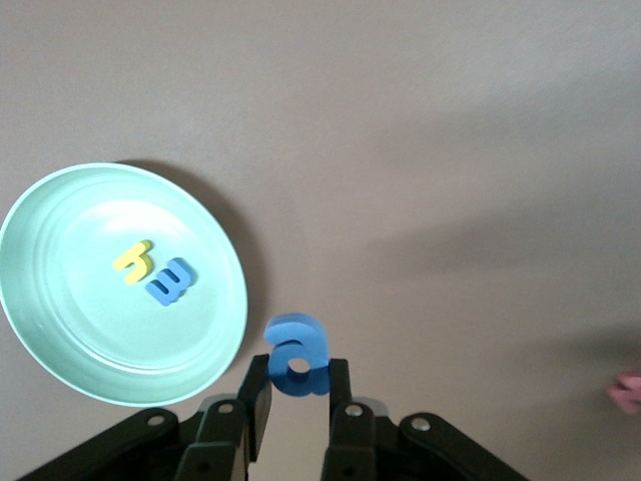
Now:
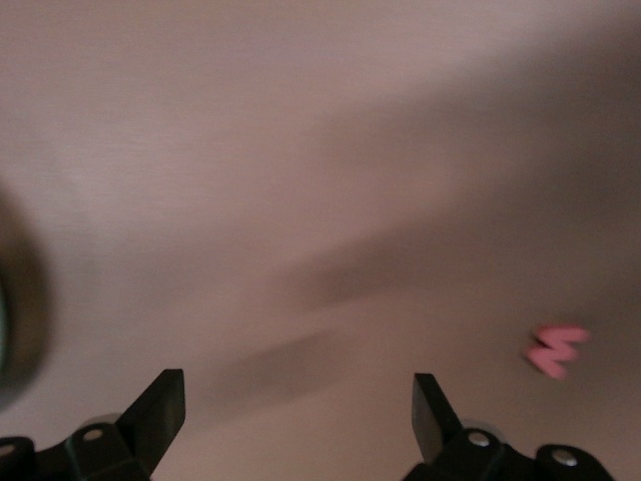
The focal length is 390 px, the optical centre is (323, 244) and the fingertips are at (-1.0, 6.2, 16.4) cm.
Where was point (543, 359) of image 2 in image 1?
[622, 398]
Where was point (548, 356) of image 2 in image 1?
[625, 396]
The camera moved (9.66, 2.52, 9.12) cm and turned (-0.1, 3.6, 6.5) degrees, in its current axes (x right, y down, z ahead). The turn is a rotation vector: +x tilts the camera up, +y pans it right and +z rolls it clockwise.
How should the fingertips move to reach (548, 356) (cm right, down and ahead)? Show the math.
Match in image 1: (625, 396)
Lens distortion: small
Corrected for the turn = (625, 396) rotated by (0.1, -3.6, -6.5) degrees = (602, 356)
Parallax in x = 602 − 548 = 54 px
Pixels from centre = 602 − 323 = 279 px
Depth = (focal length × move right − pixels from centre × move ahead) / parallax = (390 × 9.66 − 279 × 9.12) / 54 = (3767.4 − 2544.48) / 54 = 1222.92 / 54 = 22.6 cm
Right of the camera ≈ 13.2 cm
Down from the camera ≈ 6.5 cm
Offset = (right, down, depth) − fingertips = (13.2, 6.5, 22.6) − (-1.0, 6.2, 16.4) = (14.2, 0.3, 6.2) cm
Between the fingers? no
